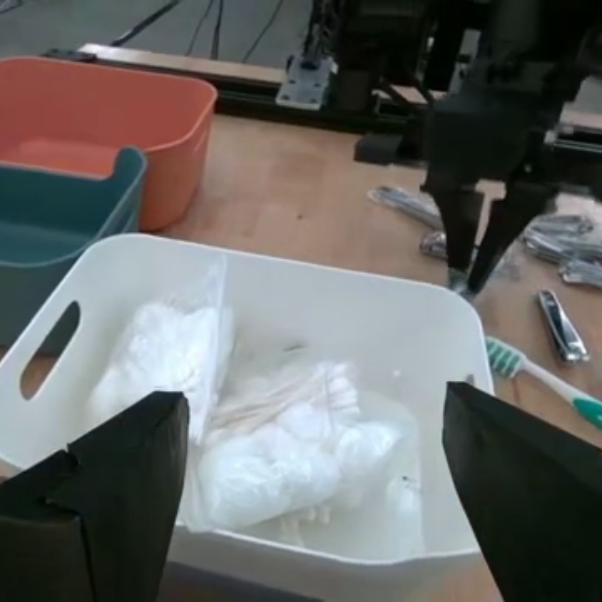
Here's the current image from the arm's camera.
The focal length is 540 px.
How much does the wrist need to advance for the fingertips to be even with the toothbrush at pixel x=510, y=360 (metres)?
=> 0.202 metres.
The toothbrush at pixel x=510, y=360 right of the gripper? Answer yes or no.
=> Yes.
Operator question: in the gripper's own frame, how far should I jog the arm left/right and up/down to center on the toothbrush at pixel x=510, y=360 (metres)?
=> Shift 0.140 metres to the right and 0.088 metres down.
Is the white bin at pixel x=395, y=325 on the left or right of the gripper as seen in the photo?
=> Pretty sure it's right.
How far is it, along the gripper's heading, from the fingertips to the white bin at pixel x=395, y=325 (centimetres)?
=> The white bin at pixel x=395, y=325: 15.5 centimetres.
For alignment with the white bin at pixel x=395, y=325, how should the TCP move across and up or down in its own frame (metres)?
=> To center the white bin at pixel x=395, y=325 on the tool axis, the gripper moves 0.055 metres to the right and 0.045 metres down.
